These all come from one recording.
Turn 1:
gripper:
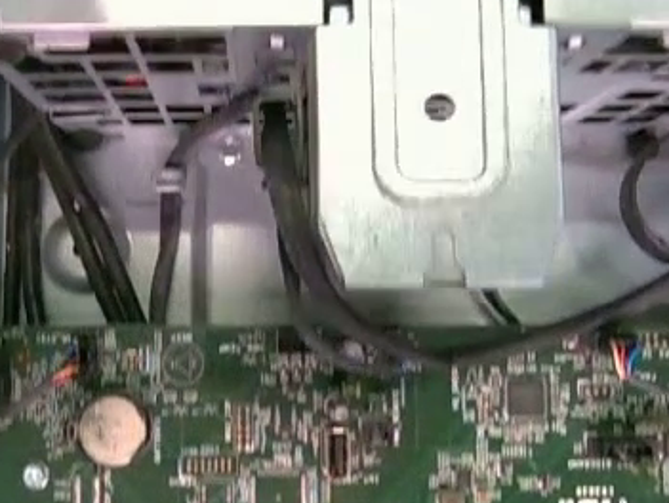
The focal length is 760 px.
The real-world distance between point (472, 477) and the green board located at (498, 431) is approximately 16 millimeters.
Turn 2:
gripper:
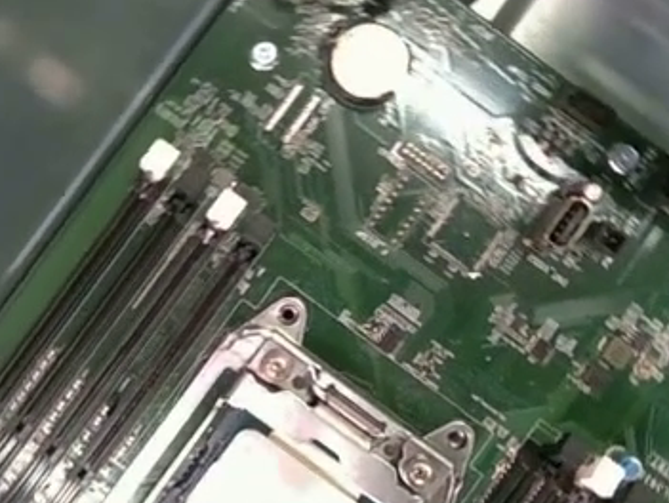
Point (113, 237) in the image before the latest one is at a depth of 240 millimeters.
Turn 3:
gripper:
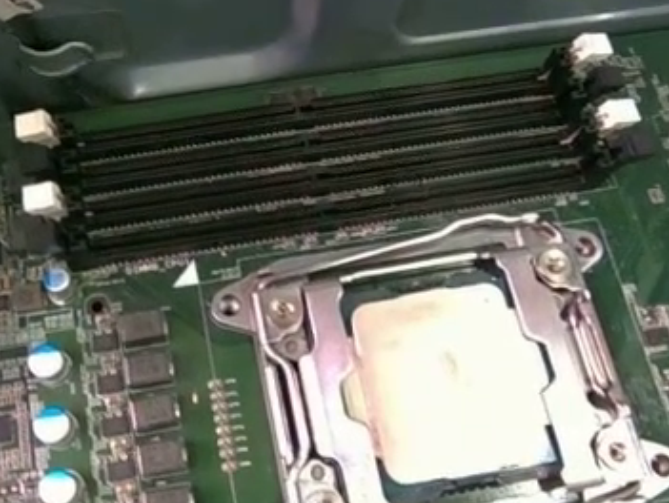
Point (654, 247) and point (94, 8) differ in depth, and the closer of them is point (94, 8).
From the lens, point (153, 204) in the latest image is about 190 millimeters away.
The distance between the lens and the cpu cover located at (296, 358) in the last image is 181 millimeters.
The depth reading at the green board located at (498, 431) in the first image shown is 232 millimeters.
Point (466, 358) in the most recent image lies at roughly 183 millimeters from the camera.
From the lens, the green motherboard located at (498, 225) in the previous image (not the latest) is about 210 millimeters away.
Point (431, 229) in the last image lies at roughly 201 millimeters from the camera.
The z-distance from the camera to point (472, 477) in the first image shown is 230 millimeters.
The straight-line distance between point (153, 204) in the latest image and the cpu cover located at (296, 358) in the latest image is 54 millimeters.
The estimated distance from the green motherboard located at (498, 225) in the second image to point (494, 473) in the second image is 66 millimeters.
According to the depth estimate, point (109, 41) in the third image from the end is 158 millimeters from the camera.
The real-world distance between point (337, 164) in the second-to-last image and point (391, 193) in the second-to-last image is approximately 16 millimeters.
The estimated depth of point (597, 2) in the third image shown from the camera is 218 millimeters.
